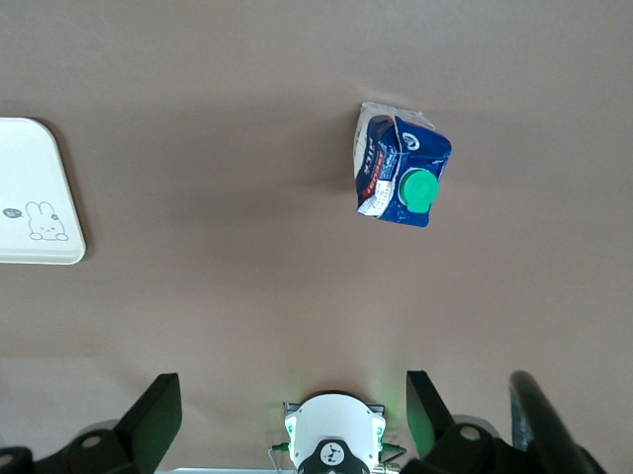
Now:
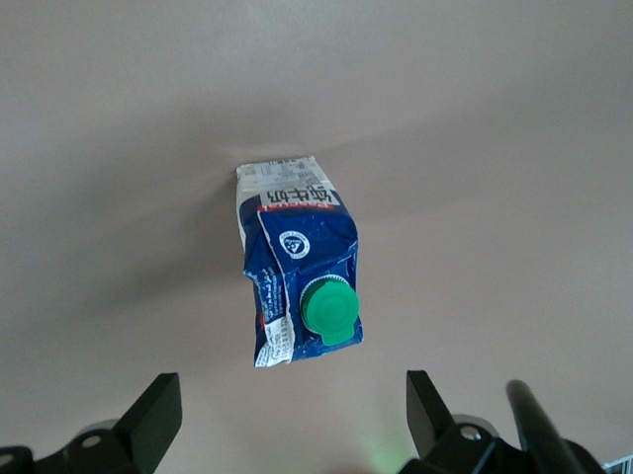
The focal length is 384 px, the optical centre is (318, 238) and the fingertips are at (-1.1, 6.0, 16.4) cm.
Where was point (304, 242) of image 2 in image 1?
[416, 143]
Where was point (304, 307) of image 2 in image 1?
[403, 181]
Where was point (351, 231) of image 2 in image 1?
[448, 147]
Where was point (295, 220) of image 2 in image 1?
[414, 129]
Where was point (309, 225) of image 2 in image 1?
[422, 135]
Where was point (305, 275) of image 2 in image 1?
[412, 159]
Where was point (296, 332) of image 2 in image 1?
[393, 195]
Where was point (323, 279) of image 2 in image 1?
[420, 170]
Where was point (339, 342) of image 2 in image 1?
[417, 211]
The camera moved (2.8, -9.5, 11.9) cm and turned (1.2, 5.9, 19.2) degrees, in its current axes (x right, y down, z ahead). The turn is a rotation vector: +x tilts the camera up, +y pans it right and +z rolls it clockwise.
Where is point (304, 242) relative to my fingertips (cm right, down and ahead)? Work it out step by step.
Same point in image 1: (416, 143)
Lens distortion: small
Corrected for the turn = (416, 143) rotated by (-1.2, -5.9, -19.2) degrees = (341, 133)
Disparity in y = 133 - 242 = -109 px
Pixels from centre = 133 - 238 = -105 px
Depth = (focal length * move down - pixels from centre * move ahead) / disparity = (384 * (-9.5) - (-105) * 11.9) / (-109) = (-3648 - (-1249.5)) / (-109) = -2398.5 / (-109) = 22.0 cm
Right of the camera = (x - centre x) * depth / focal length = (304 - 318) * 22.0 / 384 = -0.8 cm
Down from the camera = (y - centre y) * depth / focal length = (242 - 238) * 22.0 / 384 = 0.2 cm
Offset = (right, down, depth) - fingertips = (-0.8, 0.2, 22.0) - (-1.1, 6.0, 16.4) = (0.3, -5.8, 5.6) cm
Between the fingers? no
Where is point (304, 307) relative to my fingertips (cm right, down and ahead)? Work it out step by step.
Same point in image 1: (403, 181)
Lens distortion: small
Corrected for the turn = (403, 181) rotated by (-1.2, -5.9, -19.2) degrees = (341, 172)
Disparity in y = 172 - 307 = -135 px
Pixels from centre = 172 - 238 = -66 px
Depth = (focal length * move down - pixels from centre * move ahead) / disparity = (384 * (-9.5) - (-66) * 11.9) / (-135) = (-3648 - (-785.4)) / (-135) = -2862.6 / (-135) = 21.2 cm
Right of the camera = (x - centre x) * depth / focal length = (304 - 318) * 21.2 / 384 = -0.8 cm
Down from the camera = (y - centre y) * depth / focal length = (307 - 238) * 21.2 / 384 = 3.8 cm
Offset = (right, down, depth) - fingertips = (-0.8, 3.8, 21.2) - (-1.1, 6.0, 16.4) = (0.3, -2.2, 4.8) cm
Between the fingers? no
